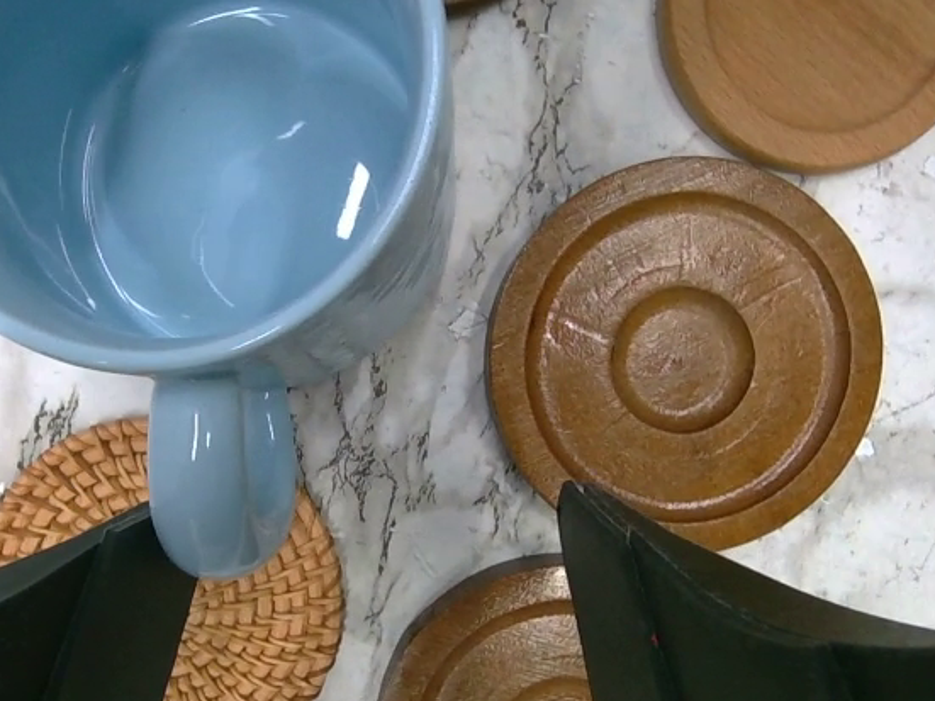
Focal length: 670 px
Query: Advance the TCP 4.1 cm along its approach direction: would it remain short of the blue cup? Answer yes or no.
Result: Yes
Query: The ringed coaster at pixel [258, 649] within 20 cm of the fingers' ends? Answer yes or no.
Result: Yes
Query: Is the blue cup left or right of the gripper, and by how much? (in cm) Leave out the unit. Use signs: + is right.
Result: -4.9
